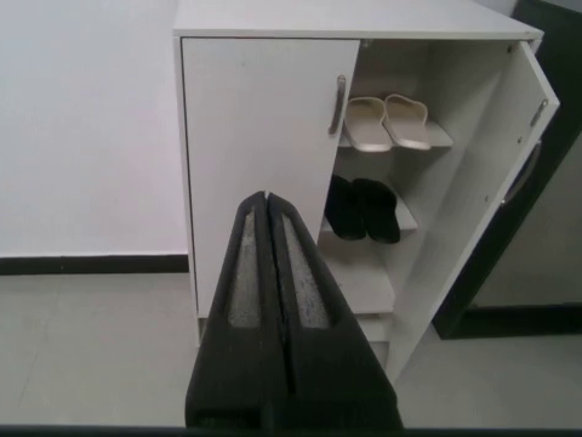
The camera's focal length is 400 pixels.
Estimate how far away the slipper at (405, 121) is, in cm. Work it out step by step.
Actual size ~ 7.3 cm
Endpoints: (384, 121), (424, 121)
Apparent size = 424 - 384 = 40 px
Depth = focal length * actual size / apparent size = 400 * 7.3 / 40 = 73.0 cm
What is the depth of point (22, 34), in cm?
72.0
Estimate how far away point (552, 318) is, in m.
1.011
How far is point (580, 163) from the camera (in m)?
0.661
